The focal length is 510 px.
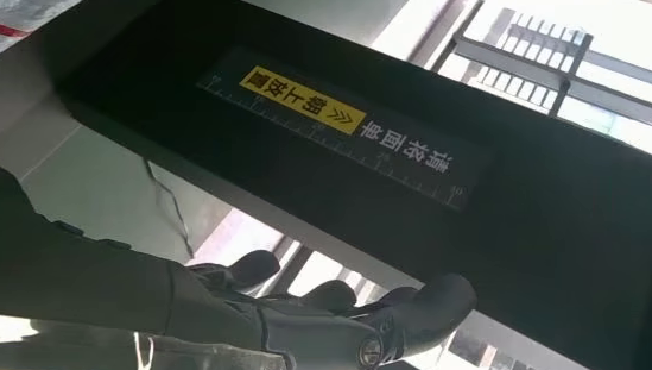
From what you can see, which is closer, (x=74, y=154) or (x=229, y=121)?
(x=229, y=121)

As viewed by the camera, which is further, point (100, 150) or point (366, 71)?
point (100, 150)

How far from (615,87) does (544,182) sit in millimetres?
3245

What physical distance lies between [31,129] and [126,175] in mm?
160

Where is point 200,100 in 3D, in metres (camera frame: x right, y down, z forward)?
(-0.087, -0.059, 0.353)

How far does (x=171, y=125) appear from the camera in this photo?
1.122 feet

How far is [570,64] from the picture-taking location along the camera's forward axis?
123.75 inches

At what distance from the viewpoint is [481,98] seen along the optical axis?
1.114 ft

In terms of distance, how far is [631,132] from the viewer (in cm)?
291.6

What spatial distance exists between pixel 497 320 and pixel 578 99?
10.474ft

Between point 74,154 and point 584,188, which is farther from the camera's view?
point 74,154

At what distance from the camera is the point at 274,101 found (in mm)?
348

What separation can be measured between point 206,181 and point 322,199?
80 millimetres

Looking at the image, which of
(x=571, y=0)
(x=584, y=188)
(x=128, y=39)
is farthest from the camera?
(x=571, y=0)

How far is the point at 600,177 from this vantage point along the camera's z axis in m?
0.30

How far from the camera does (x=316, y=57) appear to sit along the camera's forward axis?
0.37 m

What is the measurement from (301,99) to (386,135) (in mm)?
65

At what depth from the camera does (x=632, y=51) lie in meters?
3.20

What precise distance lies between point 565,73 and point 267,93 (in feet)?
10.55

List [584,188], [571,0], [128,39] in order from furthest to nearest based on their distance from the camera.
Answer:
[571,0], [128,39], [584,188]

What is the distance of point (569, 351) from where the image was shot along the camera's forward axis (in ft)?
0.82

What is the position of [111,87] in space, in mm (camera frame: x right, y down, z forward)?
(-154, -70, 364)

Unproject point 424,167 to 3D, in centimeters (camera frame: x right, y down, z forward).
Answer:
(6.0, -1.1, 31.3)
